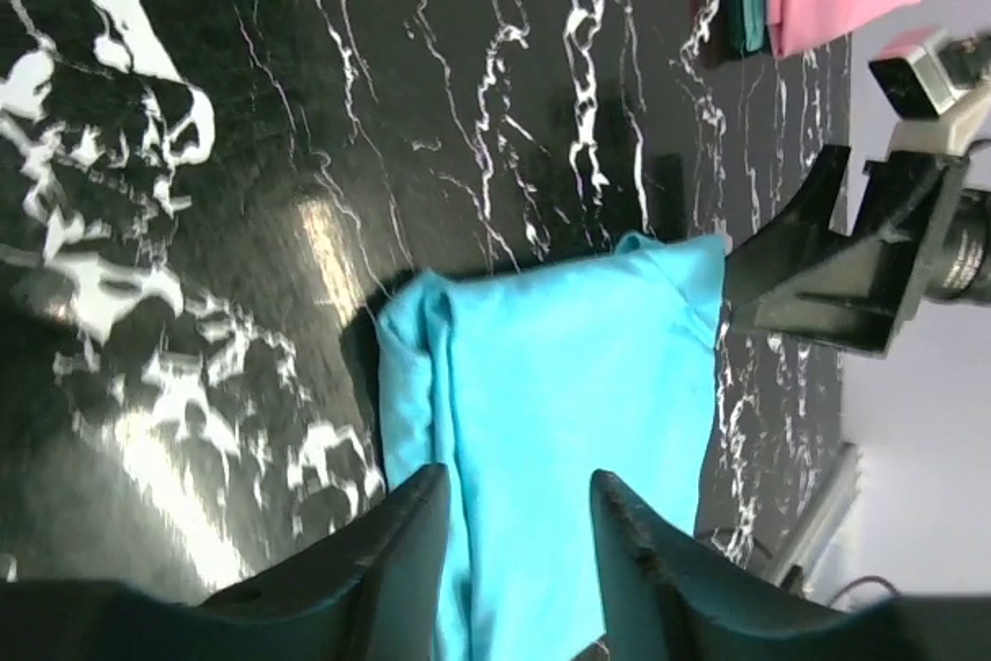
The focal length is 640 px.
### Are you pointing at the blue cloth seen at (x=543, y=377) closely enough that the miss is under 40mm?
No.

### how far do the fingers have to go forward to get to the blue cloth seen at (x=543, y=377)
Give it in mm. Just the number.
104

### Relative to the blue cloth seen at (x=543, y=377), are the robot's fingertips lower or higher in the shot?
Lower.

